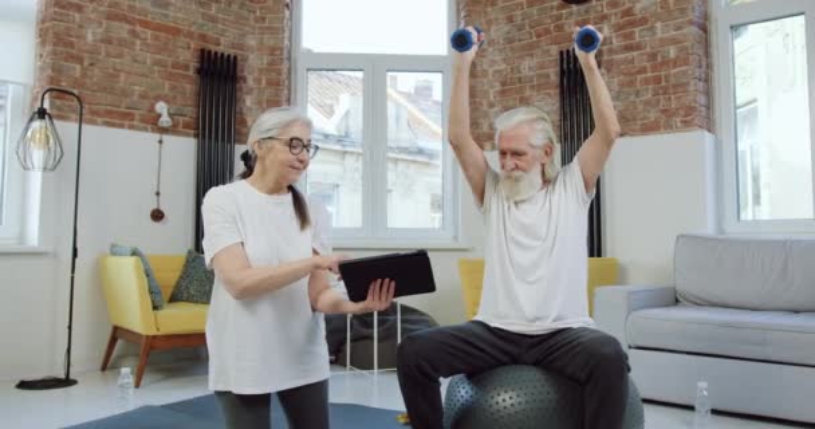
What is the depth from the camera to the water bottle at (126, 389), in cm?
333.6
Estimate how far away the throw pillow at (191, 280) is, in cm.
422.3
